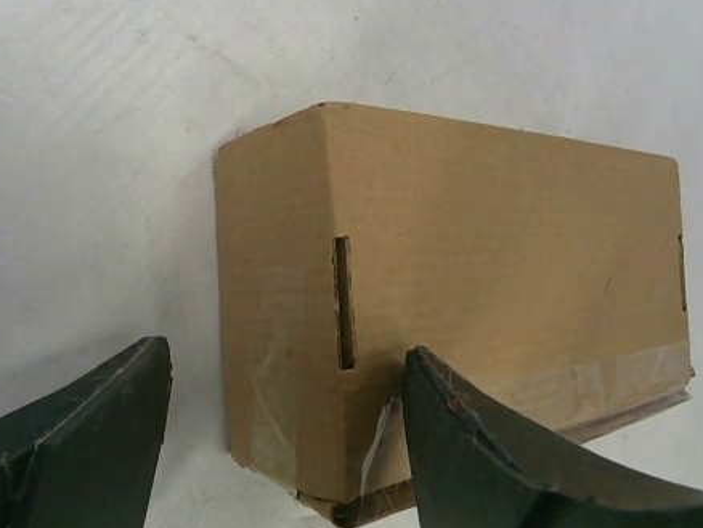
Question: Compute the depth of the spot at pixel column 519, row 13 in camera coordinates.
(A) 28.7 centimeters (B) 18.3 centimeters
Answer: (A)

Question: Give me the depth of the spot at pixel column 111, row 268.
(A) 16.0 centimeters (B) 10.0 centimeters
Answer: (A)

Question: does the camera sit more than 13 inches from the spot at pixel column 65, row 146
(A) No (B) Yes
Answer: (A)

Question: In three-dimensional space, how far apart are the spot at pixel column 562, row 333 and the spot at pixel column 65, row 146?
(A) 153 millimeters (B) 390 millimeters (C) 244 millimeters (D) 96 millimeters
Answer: (A)

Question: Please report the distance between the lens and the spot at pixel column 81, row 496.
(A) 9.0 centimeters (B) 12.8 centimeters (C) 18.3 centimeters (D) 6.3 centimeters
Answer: (A)

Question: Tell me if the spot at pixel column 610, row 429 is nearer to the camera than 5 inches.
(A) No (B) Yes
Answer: (A)

